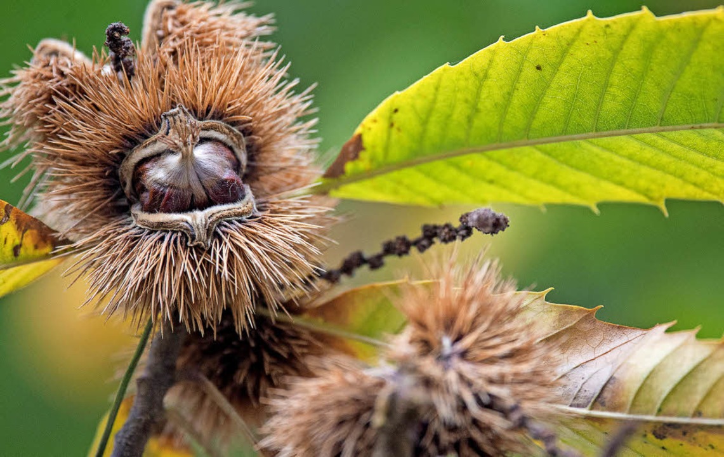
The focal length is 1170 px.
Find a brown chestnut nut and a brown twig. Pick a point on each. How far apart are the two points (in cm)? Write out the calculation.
Brown chestnut nut: at (188, 179), depth: about 25.3 cm
Brown twig: at (421, 241), depth: about 26.3 cm
Offset in the image plane: about 5.3 cm
Depth offset = 26.3 - 25.3 = 1.0 cm
Total distance = sqrt(offset in the image plane^2 + depth offset^2) = sqrt(5.3^2 + 1.0^2) = 5.4 cm
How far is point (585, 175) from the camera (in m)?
0.269
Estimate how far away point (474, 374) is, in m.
0.214
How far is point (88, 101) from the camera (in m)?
0.259
